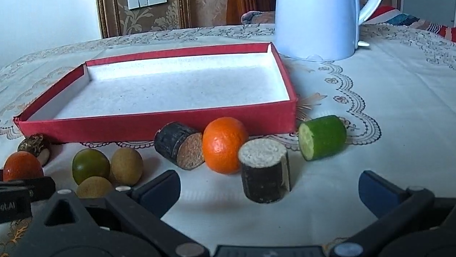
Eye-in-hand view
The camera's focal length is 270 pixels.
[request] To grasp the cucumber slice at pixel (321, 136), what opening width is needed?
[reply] Roughly 4.1 centimetres.
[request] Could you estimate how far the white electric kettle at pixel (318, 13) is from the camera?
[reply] That's 42.5 centimetres.
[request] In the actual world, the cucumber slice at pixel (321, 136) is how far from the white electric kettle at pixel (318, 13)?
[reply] Roughly 28.2 centimetres.
